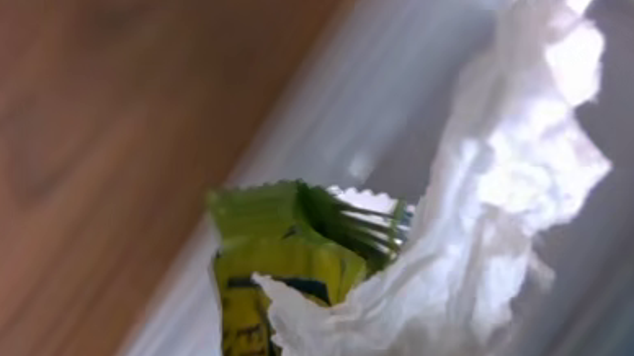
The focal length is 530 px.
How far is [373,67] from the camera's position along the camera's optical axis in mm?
245

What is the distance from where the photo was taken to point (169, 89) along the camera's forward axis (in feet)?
0.883

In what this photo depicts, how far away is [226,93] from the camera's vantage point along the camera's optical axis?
26.2 centimetres

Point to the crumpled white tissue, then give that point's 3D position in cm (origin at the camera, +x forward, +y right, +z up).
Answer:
(468, 265), at (8.4, 2.5, -1.4)

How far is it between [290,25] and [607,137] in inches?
5.91

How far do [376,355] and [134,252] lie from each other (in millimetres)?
216

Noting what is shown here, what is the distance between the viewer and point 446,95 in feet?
0.775

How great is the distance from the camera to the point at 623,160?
0.697 ft

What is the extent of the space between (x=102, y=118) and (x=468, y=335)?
242 millimetres

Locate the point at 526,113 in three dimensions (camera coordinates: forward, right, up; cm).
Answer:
(8.6, 3.5, 1.1)

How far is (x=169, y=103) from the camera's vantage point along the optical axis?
0.269 metres

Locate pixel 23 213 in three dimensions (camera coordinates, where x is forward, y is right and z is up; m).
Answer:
(0.286, -0.153, -0.019)

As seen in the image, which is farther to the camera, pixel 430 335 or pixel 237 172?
pixel 237 172

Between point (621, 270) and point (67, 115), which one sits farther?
point (67, 115)

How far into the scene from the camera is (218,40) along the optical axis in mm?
264

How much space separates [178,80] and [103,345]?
139 mm

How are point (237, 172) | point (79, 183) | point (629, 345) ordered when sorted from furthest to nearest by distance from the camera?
1. point (79, 183)
2. point (237, 172)
3. point (629, 345)

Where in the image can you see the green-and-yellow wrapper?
(247, 332)

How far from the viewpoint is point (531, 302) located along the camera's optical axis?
0.219 meters
